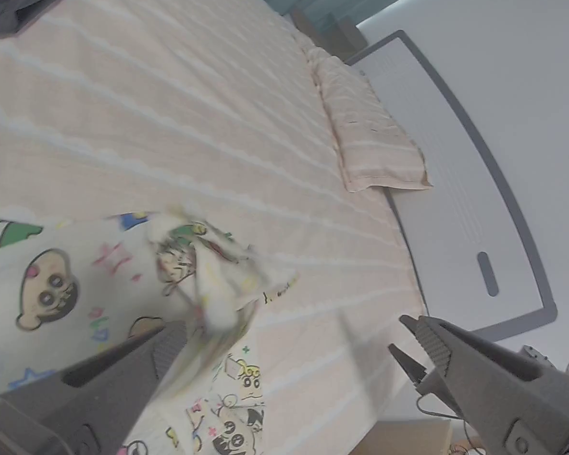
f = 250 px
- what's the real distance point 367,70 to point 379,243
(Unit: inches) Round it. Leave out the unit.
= 38
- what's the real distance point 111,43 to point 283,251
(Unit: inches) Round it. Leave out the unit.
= 14
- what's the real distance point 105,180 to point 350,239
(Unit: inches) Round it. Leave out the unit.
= 19
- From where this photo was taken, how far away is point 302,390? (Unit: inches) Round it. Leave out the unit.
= 11
